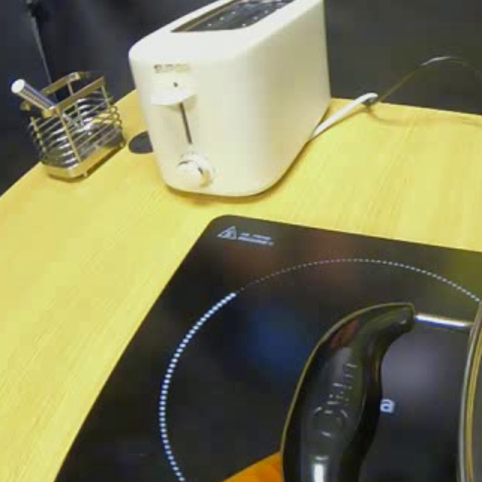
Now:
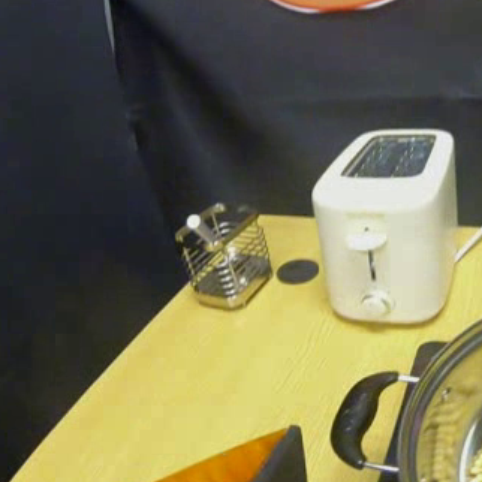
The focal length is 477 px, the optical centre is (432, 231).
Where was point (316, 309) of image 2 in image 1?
[151, 179]
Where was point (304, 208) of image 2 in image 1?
hidden
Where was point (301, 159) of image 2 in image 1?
hidden
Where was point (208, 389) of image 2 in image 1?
[26, 266]
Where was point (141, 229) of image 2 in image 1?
hidden
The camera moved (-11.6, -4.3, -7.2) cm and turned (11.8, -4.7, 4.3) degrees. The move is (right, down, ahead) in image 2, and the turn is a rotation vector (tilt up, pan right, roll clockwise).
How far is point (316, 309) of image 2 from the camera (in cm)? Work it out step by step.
Match in image 1: (151, 179)
Lens distortion: too large to triangulate
Depth by eye ≈ 50.6 cm
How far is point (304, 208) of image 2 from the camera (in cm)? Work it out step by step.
Match in image 1: hidden, so can't triangulate
Depth by eye ≈ 76.2 cm
